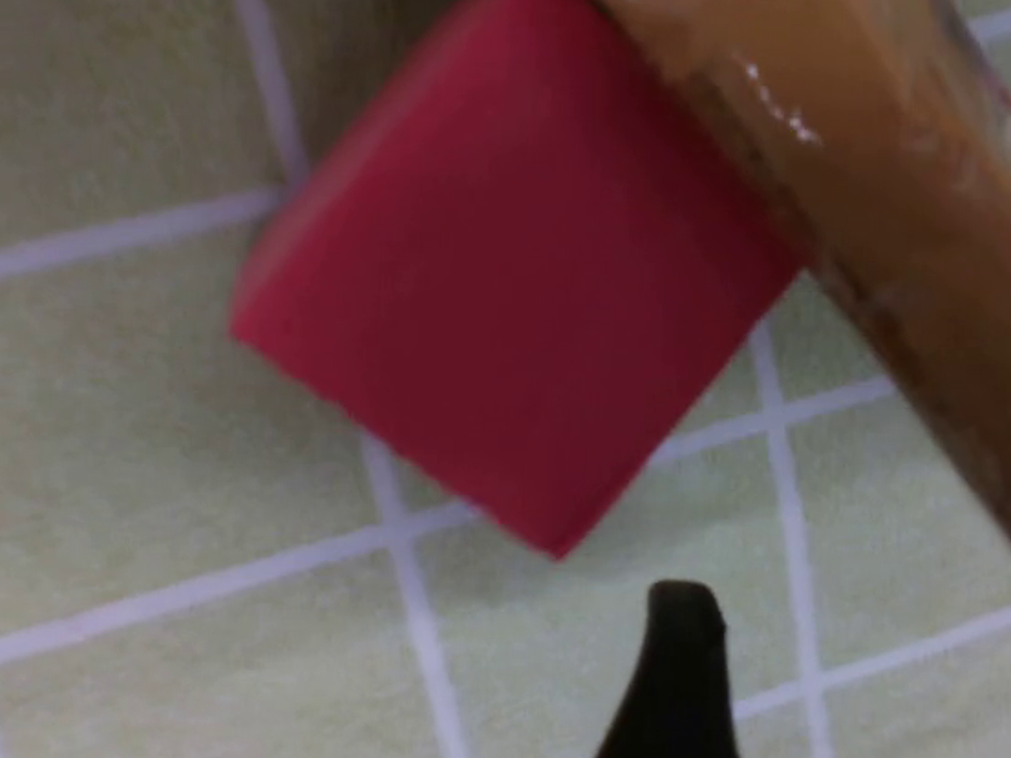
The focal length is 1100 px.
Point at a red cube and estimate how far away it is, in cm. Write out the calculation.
Location: (512, 285)
Endpoints: (380, 439), (665, 89)
Apparent size = √((665 − 380)² + (439 − 89)²) = 451 px
Actual size ≈ 3.6 cm
Distance = focal length × actual size ÷ apparent size = 1100 × 3.6 ÷ 451 = 8.8 cm
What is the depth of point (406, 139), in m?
0.083
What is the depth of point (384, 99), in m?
0.101
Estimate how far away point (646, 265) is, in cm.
9.0
